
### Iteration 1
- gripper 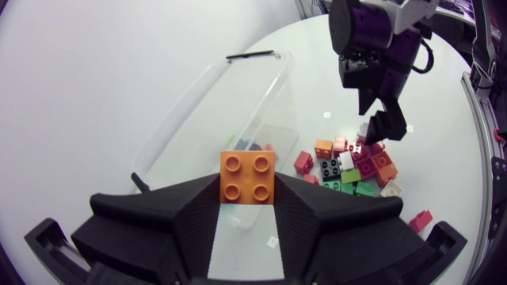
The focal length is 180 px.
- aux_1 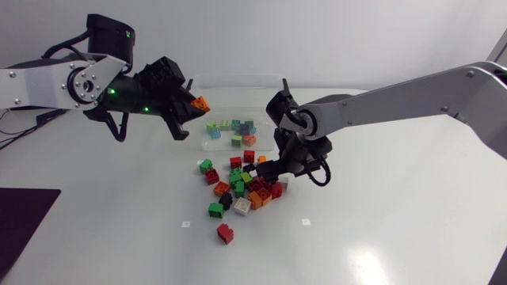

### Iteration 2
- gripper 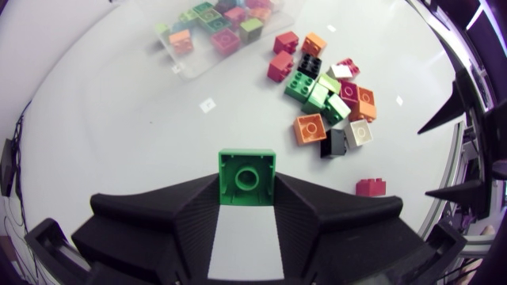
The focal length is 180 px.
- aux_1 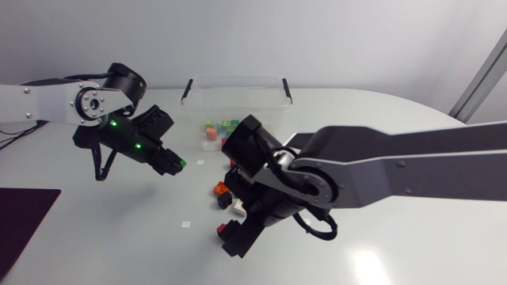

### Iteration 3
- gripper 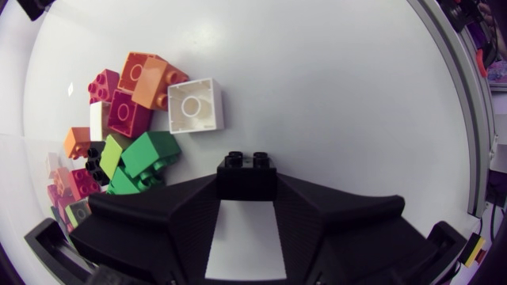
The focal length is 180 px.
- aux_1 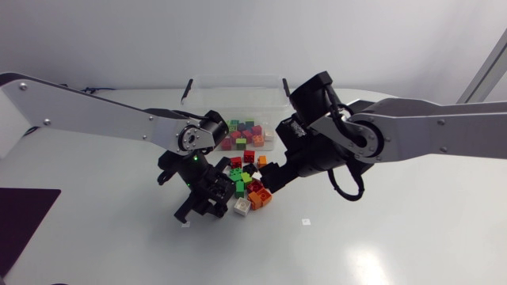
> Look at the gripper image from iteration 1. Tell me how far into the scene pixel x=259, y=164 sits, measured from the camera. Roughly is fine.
It's roughly 10 cm from the lens.
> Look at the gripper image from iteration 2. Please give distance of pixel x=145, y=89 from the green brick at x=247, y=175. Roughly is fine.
I get 22 cm.
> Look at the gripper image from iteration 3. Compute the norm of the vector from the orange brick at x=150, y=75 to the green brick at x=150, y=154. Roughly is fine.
Approximately 5 cm.
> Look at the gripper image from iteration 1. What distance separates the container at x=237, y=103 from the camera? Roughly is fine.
Approximately 41 cm.
